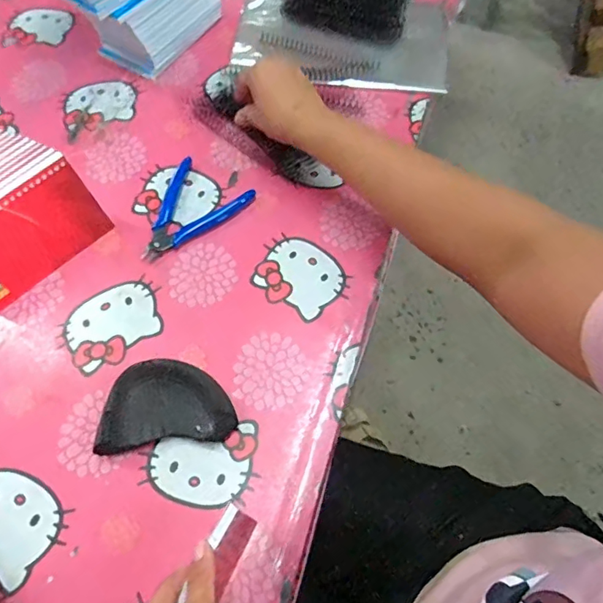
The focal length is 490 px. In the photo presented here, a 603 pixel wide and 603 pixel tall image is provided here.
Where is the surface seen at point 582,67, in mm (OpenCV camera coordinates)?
(996, -828, 1740)

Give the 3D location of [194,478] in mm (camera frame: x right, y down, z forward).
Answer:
(-83, 137, 381)

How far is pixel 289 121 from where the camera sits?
1.420ft

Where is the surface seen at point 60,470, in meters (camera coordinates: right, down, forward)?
(-0.188, 0.131, 0.382)

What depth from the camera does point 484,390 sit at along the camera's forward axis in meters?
1.277

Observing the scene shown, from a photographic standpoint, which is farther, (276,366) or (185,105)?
(185,105)

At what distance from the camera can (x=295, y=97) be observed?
437mm

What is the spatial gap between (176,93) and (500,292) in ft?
1.396

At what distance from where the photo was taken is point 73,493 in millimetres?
375

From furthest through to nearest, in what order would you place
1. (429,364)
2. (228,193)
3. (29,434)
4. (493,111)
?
(493,111), (429,364), (228,193), (29,434)

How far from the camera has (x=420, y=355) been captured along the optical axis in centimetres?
131.2

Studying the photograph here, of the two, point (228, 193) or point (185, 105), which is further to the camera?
point (185, 105)

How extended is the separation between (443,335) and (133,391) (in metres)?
1.085

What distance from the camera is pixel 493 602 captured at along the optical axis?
31.9cm

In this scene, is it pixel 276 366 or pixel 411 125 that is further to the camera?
pixel 411 125

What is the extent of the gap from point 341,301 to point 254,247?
3.94 inches

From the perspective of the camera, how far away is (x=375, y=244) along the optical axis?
485mm

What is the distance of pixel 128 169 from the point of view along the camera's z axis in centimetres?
51.4

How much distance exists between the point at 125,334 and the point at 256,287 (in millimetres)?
123

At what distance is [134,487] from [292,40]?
20.54 inches

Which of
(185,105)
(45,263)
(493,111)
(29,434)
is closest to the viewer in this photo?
(29,434)

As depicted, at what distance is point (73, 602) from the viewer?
1.125 feet

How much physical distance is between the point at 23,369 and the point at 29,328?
0.038 m
